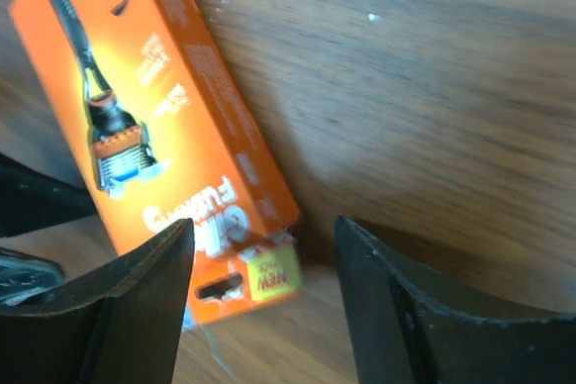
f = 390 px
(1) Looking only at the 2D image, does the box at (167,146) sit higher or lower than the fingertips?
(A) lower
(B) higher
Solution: (B) higher
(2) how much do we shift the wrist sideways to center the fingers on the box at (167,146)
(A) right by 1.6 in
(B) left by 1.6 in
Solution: (B) left by 1.6 in
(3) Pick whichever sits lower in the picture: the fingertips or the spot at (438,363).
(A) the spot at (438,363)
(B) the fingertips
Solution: (A) the spot at (438,363)
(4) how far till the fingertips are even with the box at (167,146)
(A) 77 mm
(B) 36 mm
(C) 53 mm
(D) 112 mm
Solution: (B) 36 mm
